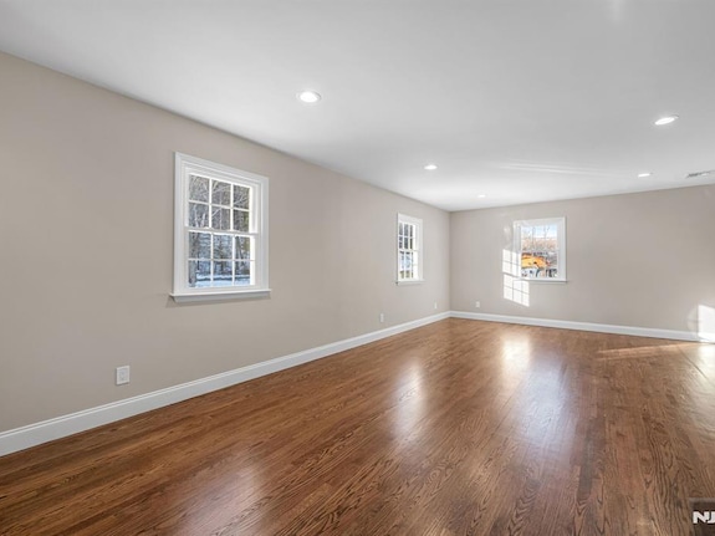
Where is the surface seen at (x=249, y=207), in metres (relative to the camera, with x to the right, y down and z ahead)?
(-1.20, -0.68, 3.75)

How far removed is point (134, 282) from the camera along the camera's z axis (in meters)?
2.83

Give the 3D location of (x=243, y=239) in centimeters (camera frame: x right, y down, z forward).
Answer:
(-125, -31, 368)

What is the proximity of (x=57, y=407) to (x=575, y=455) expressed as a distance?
3556 millimetres

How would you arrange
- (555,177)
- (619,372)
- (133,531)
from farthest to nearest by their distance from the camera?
1. (555,177)
2. (619,372)
3. (133,531)

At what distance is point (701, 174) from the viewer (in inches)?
179

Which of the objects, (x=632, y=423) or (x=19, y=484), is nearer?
(x=19, y=484)

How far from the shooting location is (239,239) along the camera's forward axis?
12.0 ft

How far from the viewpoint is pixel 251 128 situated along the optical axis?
11.0 ft

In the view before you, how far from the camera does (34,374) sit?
2356 millimetres

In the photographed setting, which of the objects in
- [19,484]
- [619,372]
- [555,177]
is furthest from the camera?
[555,177]

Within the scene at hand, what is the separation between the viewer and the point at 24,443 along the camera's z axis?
2.31 meters

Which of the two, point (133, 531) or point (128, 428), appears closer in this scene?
point (133, 531)

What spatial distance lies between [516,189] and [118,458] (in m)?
6.07

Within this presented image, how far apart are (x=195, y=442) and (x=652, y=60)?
4.02 m

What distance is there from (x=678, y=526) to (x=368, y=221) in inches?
180

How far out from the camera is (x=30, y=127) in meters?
2.36

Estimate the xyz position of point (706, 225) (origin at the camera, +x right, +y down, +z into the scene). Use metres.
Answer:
(5.63, -0.68, 5.08)

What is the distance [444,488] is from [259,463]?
1.13 m

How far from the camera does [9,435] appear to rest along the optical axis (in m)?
2.25

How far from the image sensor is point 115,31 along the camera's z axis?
2.02 m

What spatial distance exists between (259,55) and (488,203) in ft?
18.8

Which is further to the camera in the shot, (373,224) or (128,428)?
(373,224)
